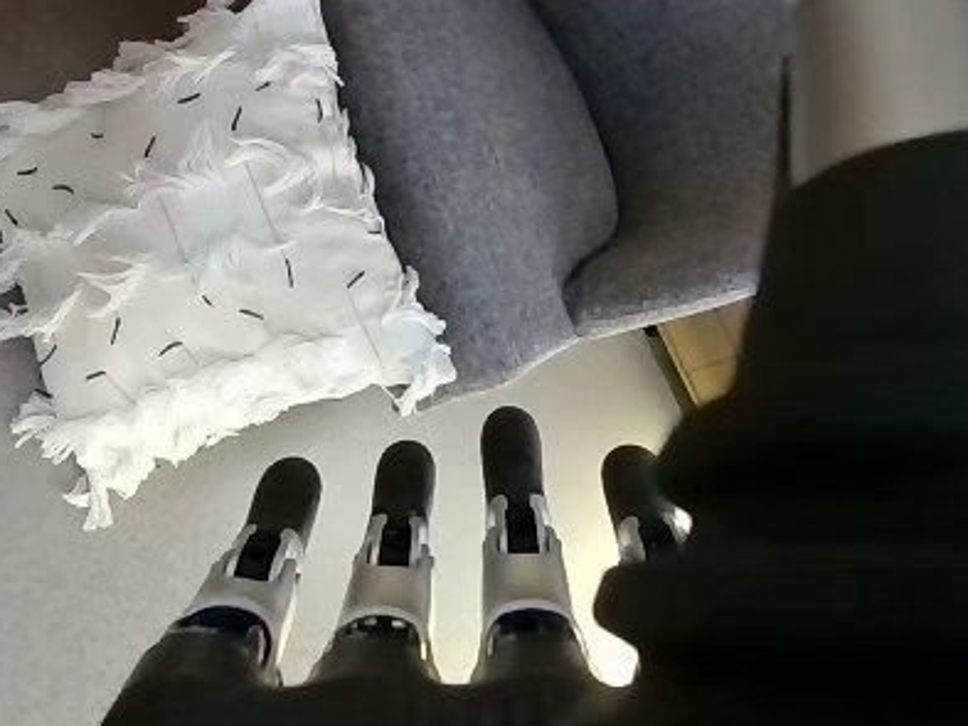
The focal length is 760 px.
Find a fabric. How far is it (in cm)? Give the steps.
Location: (200, 257)
Edges: (103, 71), (240, 430)
Span in the image = √((240 − 103)² + (430 − 71)²) = 384 px
Physical span ≈ 36.1 cm
Depth = focal length × physical span ÷ span in the image = 760 × 36.1 ÷ 384 = 71.4 cm
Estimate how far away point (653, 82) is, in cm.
122.1
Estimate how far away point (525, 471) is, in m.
0.14
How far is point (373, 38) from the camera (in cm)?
77.8
